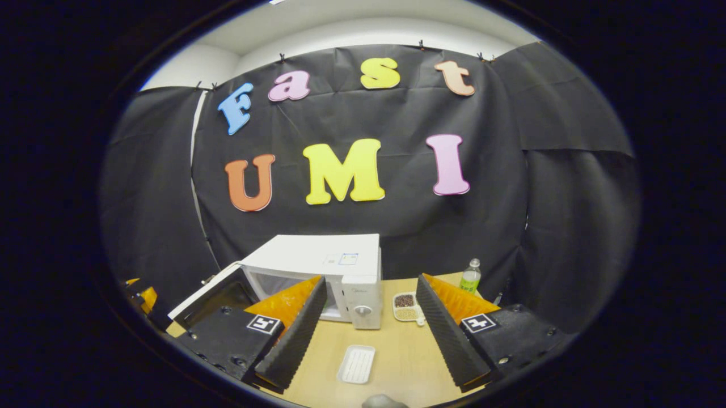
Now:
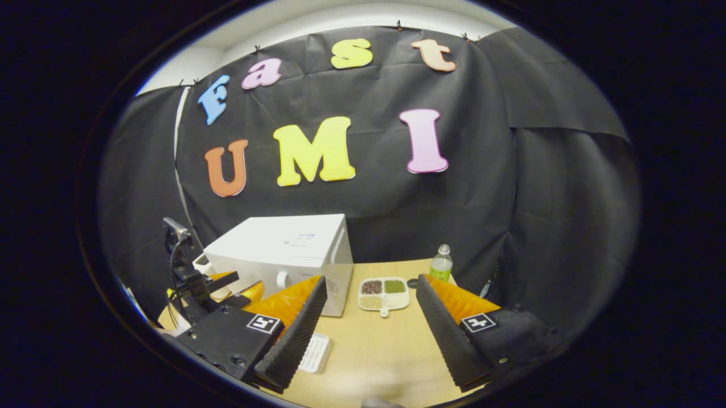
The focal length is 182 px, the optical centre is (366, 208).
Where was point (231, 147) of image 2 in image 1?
[256, 161]
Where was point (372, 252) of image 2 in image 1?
[399, 268]
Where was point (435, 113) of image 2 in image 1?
[458, 138]
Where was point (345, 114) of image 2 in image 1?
[375, 136]
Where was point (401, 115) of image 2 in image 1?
[428, 140]
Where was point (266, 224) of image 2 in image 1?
[300, 242]
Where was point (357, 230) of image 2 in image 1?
[386, 248]
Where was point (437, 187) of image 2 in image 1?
[459, 208]
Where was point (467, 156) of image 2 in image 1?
[485, 178]
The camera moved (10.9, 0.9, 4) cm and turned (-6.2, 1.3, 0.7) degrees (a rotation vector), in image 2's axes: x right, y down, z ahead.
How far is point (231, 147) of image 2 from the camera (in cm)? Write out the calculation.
In image 1: (256, 161)
Lens distortion: too large to triangulate
Estimated depth ≈ 69.6 cm
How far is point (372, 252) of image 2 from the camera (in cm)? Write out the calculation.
In image 1: (399, 268)
Lens distortion: too large to triangulate
Estimated depth ≈ 83.7 cm
